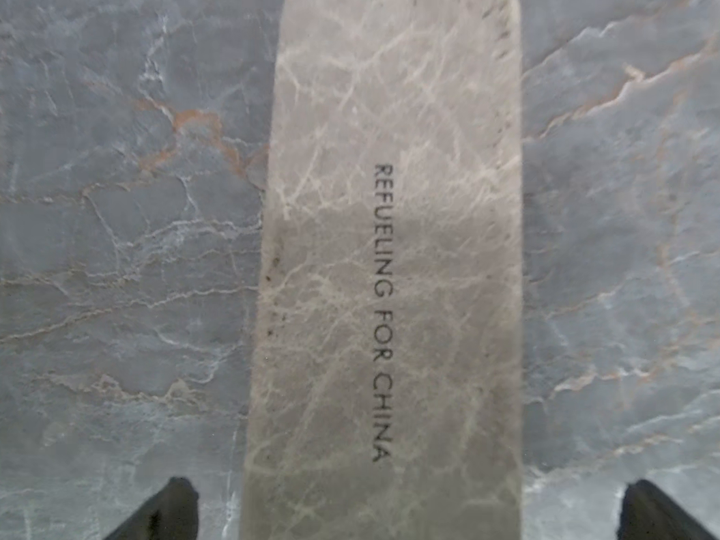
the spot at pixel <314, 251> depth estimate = 0.11 m
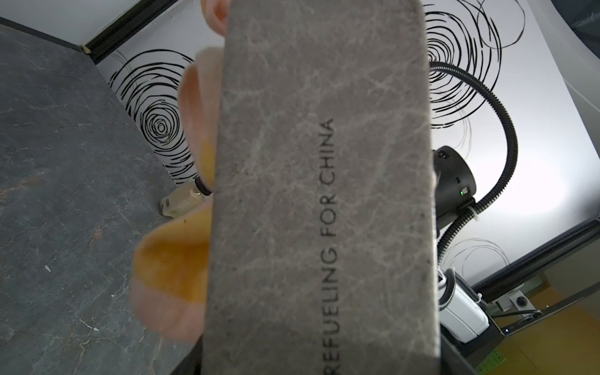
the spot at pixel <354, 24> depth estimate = 0.08 m
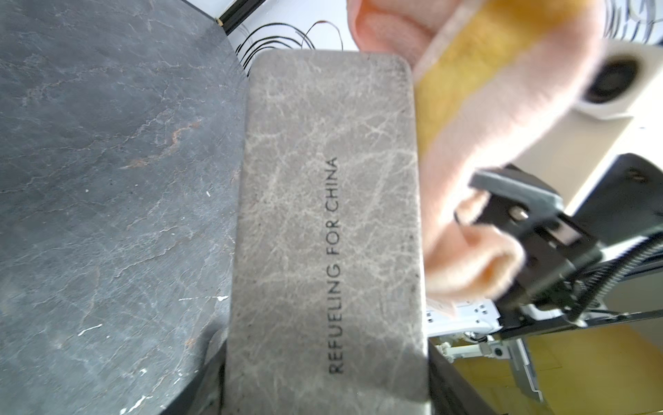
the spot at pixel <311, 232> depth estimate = 0.08 m
